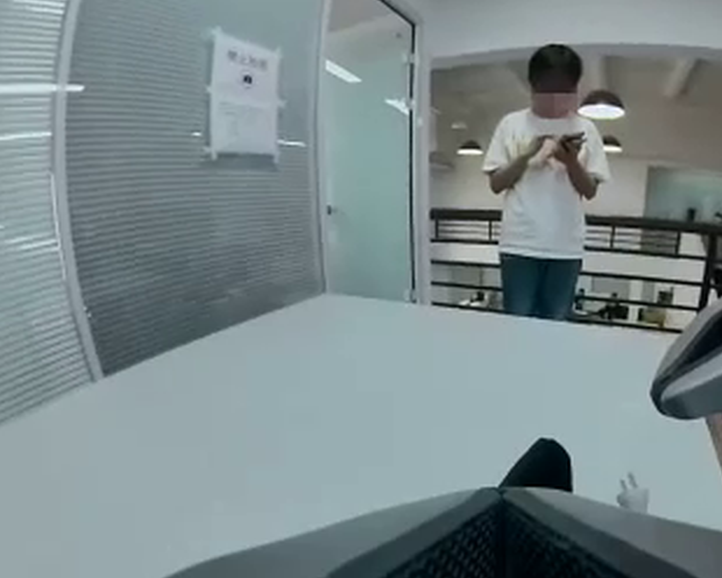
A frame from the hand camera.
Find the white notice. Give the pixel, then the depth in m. x=243, y=92, 1.39 m
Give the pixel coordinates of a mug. I can't tell, because I don't see any mug.
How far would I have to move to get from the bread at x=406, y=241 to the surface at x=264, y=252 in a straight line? I don't see the bread anywhere in the frame.
